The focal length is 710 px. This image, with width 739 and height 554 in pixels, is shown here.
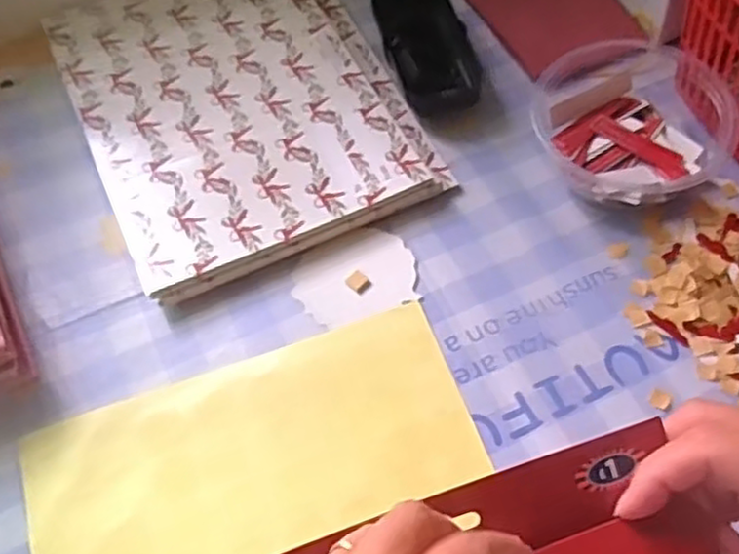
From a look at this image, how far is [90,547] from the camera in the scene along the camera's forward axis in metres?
0.336

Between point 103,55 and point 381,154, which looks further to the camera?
point 103,55

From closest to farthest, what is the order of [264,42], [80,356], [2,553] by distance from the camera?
[2,553], [80,356], [264,42]

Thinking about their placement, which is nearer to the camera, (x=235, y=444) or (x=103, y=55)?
(x=235, y=444)

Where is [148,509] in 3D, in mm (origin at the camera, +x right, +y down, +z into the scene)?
(-107, 114, 345)

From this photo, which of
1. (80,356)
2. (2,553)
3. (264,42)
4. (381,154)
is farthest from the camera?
(264,42)

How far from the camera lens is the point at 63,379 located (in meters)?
0.395

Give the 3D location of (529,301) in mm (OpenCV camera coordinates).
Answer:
(91, 15, 391)

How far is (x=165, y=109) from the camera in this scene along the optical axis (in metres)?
0.486

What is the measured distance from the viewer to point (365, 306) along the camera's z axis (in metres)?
0.403

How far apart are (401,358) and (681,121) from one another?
0.247 metres

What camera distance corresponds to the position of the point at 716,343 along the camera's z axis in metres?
0.359

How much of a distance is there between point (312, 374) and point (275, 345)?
3.1 centimetres

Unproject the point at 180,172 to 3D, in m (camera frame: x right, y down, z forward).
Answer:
(-0.111, -0.060, 0.454)

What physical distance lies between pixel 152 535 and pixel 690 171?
35.0 centimetres

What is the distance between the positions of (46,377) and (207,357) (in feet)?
0.280

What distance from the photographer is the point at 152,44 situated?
0.523 meters

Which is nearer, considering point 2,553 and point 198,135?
point 2,553

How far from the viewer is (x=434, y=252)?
0.417m

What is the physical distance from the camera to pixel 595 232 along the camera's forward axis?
412 millimetres

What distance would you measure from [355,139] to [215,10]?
0.529 ft

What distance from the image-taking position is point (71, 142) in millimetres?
491

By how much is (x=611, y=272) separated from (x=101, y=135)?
1.067 feet
